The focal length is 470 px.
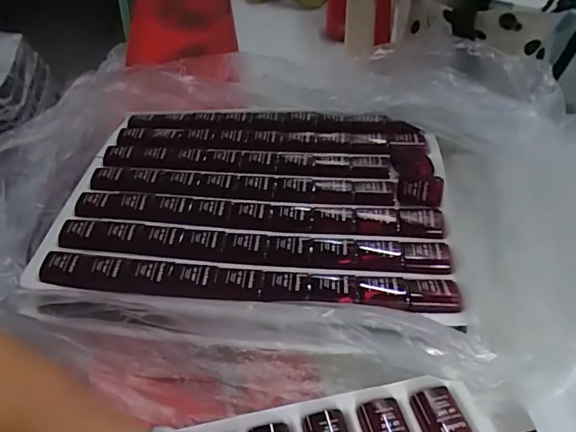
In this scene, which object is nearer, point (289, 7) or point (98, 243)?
point (98, 243)

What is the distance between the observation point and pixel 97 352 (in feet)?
1.260

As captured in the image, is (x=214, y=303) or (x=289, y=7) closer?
(x=214, y=303)

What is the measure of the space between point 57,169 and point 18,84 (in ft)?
3.394

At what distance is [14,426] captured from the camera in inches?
11.12

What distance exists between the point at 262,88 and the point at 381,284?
1.046ft

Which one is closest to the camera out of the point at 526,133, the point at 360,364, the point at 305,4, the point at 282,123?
the point at 526,133

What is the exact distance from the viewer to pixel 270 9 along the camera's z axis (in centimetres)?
109.7

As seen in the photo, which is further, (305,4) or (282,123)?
(305,4)

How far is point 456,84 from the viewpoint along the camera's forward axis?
16.37 inches

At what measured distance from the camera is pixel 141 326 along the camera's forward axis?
38.3 centimetres

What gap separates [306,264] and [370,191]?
118 mm

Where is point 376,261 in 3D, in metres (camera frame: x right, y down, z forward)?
(0.079, 0.040, 0.422)

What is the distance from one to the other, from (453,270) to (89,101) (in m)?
0.527

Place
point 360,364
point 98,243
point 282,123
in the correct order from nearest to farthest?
1. point 360,364
2. point 98,243
3. point 282,123

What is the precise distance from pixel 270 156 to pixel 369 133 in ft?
0.403

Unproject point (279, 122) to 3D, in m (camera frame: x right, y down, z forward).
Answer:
(-0.012, -0.122, 0.610)

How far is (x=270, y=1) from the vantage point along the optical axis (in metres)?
1.066

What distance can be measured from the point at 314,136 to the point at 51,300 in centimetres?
34.0

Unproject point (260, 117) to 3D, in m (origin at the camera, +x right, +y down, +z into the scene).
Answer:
(-0.036, -0.128, 0.609)

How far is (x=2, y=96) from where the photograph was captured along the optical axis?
1.325 m

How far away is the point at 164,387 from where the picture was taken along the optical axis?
388 mm

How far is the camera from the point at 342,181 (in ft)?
1.656
